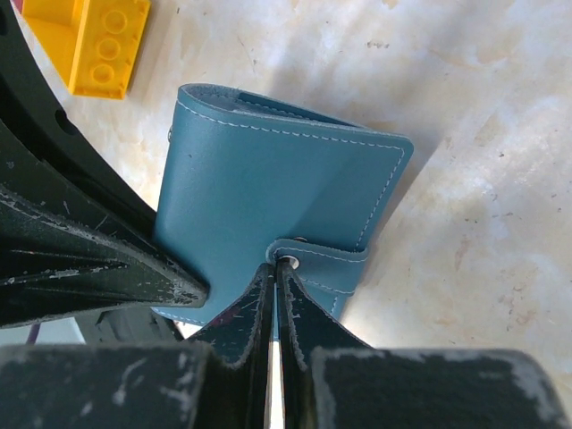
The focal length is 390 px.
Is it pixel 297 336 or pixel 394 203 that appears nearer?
pixel 297 336

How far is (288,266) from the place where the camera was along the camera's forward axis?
5.31 inches

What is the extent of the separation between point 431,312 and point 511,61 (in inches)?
3.44

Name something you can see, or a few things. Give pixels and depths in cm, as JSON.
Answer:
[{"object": "yellow studded plastic block", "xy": [100, 43], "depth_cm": 21.6}, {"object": "marbled beige tabletop", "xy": [499, 170], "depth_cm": 12.1}]

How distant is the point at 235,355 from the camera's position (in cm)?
6.7

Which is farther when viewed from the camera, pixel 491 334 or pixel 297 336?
pixel 491 334

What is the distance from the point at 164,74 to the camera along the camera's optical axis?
224 mm

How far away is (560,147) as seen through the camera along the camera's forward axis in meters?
0.110

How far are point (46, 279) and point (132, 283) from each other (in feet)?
0.094

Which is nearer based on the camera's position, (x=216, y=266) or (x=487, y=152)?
(x=487, y=152)

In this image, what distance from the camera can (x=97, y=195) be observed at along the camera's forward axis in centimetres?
13.3

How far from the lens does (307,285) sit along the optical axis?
15.5cm

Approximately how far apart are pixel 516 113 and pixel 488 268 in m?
0.050

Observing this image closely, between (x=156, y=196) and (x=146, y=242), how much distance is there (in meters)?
0.113

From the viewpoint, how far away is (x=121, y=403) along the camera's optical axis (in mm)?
30

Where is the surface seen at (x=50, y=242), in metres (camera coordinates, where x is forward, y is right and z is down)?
(0.128, -0.079, 0.009)

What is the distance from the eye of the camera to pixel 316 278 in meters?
0.152

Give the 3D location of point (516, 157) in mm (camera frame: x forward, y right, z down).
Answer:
(118, 71, -17)
